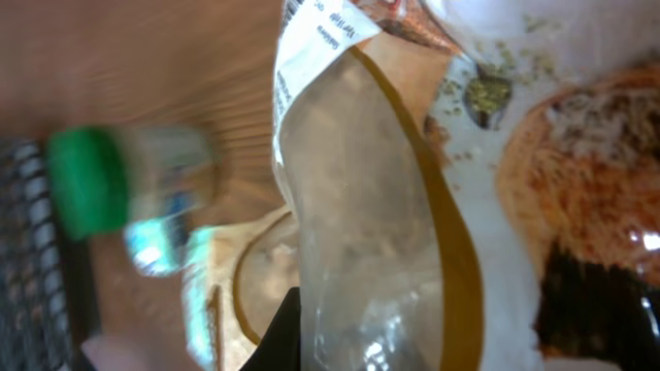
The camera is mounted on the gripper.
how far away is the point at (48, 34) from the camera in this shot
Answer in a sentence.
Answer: It's roughly 0.493 m from the lens.
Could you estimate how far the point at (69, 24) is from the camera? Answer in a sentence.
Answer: It's about 0.428 m away.
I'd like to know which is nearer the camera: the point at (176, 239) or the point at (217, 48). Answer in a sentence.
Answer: That's the point at (217, 48).
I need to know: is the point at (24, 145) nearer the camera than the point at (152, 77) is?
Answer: no
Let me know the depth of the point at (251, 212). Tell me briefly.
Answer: 0.235 m from the camera.
